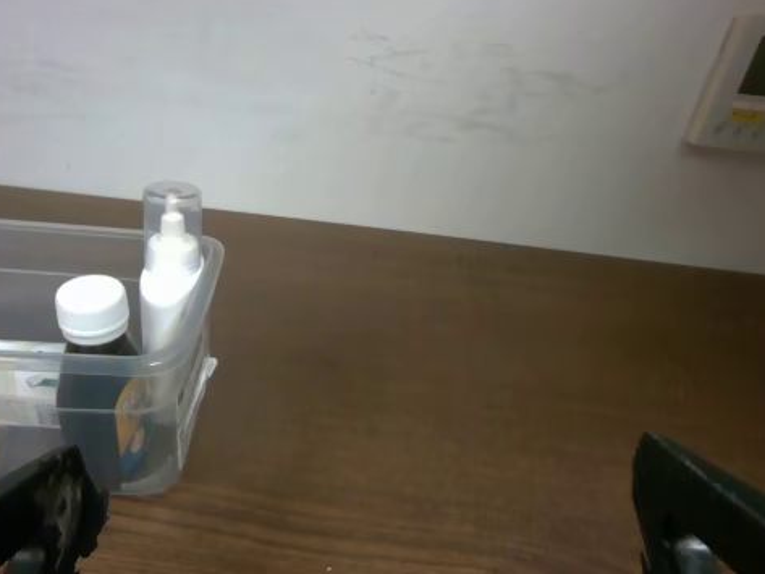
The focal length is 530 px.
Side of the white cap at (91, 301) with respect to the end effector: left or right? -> left
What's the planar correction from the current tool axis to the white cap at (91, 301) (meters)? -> left by 0.114, down by 0.036
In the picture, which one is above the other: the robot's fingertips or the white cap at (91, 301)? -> the white cap at (91, 301)
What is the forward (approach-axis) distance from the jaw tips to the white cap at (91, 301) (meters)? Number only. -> 0.139
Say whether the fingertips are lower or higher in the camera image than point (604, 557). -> higher
